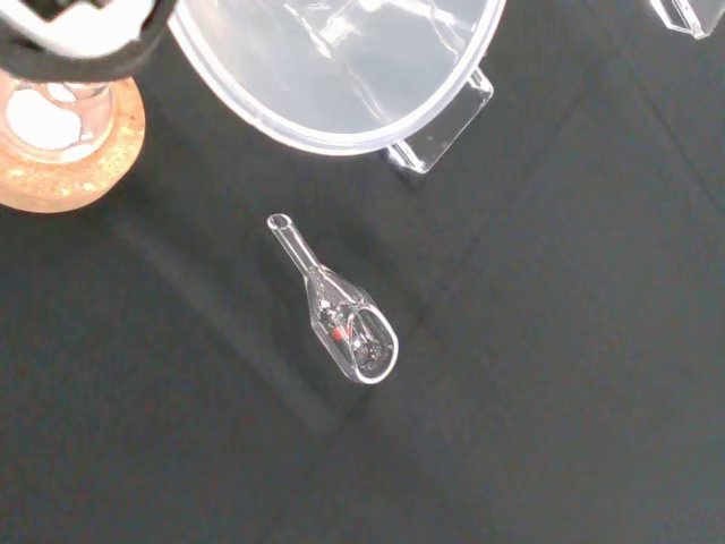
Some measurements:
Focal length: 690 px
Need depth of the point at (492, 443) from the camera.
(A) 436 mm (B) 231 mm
(A)
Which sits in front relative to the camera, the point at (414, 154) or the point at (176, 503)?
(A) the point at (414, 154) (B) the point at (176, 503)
(B)
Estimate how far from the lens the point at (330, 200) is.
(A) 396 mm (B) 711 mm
(A)
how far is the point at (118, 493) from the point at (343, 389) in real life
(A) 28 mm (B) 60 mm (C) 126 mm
(C)
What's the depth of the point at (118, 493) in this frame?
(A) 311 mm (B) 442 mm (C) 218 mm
(A)
